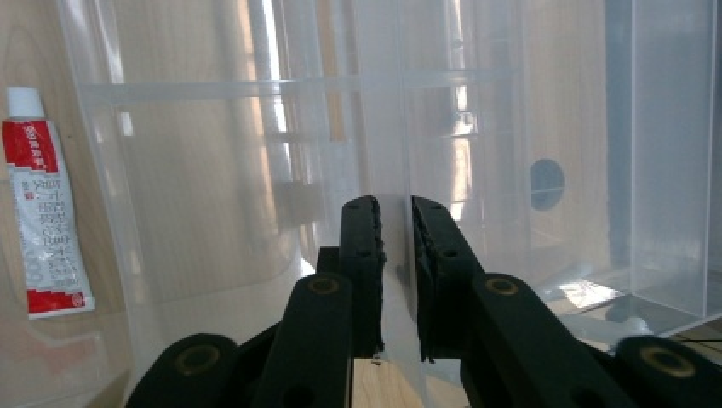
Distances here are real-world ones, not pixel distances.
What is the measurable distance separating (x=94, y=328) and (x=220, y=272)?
77 mm

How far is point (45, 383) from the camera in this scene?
20.9cm

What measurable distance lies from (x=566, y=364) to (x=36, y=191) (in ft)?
0.80

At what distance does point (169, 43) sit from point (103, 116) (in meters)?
0.05

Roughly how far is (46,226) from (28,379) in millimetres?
88

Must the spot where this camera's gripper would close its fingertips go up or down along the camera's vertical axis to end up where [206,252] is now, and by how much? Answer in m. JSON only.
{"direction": "down", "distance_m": 0.023}

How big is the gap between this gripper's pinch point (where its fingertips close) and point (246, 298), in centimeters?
15.5

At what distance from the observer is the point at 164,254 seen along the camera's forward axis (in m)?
0.22

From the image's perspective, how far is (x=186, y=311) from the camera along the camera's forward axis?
0.22 meters

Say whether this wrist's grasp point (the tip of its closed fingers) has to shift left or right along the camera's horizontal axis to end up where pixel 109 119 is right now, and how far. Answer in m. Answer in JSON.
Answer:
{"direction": "left", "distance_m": 0.142}

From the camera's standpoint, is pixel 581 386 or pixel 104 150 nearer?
pixel 581 386

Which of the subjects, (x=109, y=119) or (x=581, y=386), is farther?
(x=109, y=119)

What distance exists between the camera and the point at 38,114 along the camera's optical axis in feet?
0.61

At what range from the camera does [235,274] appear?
230 millimetres

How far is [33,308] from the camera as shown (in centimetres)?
20.2

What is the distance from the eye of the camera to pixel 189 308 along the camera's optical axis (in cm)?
22.3

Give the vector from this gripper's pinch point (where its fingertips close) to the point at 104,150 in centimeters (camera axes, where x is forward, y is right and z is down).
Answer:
(8.7, -14.8, -3.5)

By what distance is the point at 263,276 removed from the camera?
23.7 centimetres

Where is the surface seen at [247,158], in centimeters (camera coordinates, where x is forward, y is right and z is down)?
(22.3, -6.8, -2.7)

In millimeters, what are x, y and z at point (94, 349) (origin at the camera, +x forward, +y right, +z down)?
(215, -156, 86)

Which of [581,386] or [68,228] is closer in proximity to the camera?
[581,386]

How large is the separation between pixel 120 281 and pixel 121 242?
0.02 meters

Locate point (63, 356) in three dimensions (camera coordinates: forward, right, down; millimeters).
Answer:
(210, -170, 88)

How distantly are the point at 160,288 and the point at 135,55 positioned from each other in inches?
5.15

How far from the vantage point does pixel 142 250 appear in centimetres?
21.5
